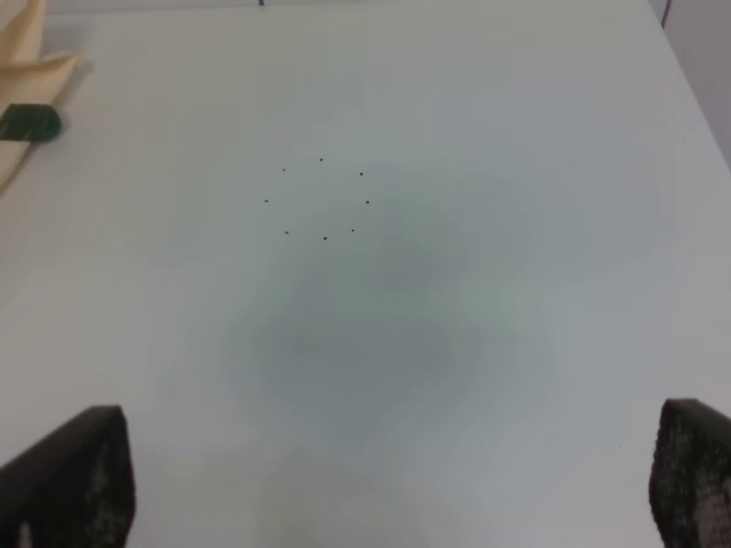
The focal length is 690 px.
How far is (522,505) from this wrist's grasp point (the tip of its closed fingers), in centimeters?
27.1

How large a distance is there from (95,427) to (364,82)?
1.773ft

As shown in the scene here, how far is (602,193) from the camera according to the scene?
50.5cm

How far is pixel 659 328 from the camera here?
1.405ft

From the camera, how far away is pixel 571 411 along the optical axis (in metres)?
0.40

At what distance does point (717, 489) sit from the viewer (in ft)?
0.33

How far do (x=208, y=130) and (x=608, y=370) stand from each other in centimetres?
36.8

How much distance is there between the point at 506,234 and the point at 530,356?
10.1 centimetres

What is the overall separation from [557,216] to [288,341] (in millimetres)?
212

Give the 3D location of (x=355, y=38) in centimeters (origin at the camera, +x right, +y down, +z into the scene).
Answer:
(-0.7, -22.7, 65.4)

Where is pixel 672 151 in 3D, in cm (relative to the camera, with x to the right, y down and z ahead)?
(23.5, -9.7, 52.9)

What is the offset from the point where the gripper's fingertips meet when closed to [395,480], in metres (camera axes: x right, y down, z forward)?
(0.013, 0.079, 0.256)

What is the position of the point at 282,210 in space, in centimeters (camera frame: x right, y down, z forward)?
(-6.0, -5.1, 51.3)

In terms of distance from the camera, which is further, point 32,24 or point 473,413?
point 32,24

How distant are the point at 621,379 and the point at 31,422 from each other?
349 mm

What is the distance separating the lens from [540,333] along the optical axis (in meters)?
0.43

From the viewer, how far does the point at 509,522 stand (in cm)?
35.8

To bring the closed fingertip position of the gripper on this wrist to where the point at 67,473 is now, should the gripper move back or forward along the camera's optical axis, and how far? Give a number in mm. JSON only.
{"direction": "back", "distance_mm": 23}

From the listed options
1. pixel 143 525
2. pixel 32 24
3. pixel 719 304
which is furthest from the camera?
pixel 32 24

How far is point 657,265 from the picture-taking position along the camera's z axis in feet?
1.50

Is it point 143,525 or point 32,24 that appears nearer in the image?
point 143,525

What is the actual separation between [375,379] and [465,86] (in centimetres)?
30.1

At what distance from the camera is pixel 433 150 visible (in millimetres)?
546

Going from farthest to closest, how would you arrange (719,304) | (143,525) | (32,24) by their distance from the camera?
(32,24) > (719,304) > (143,525)

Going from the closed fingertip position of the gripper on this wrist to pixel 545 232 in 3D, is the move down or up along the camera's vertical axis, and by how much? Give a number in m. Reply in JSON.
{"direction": "up", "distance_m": 0.063}

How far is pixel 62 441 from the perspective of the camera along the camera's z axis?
10.2 centimetres
